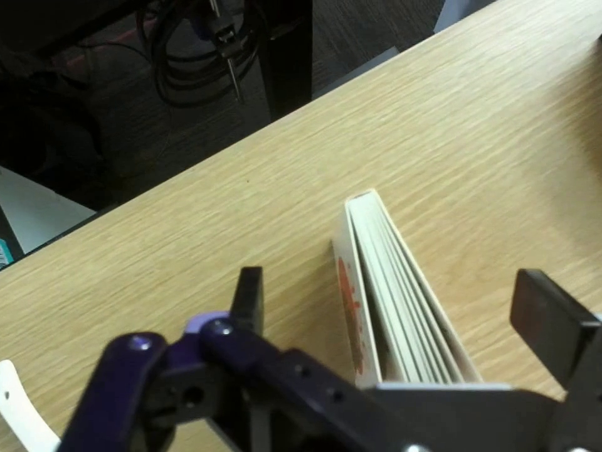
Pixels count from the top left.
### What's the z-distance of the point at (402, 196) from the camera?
10.9 in

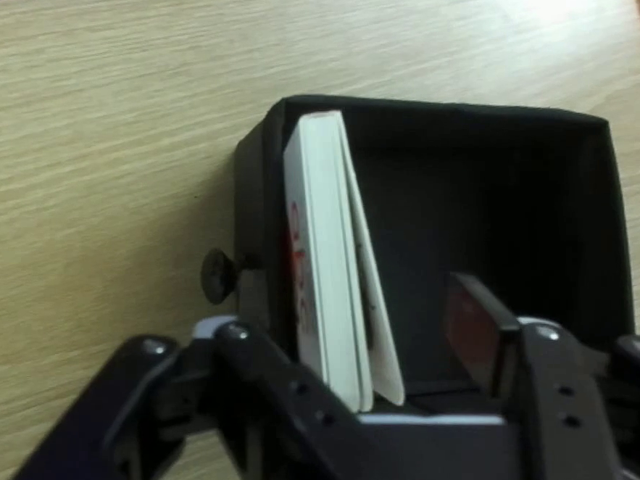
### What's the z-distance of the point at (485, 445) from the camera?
3.7 in

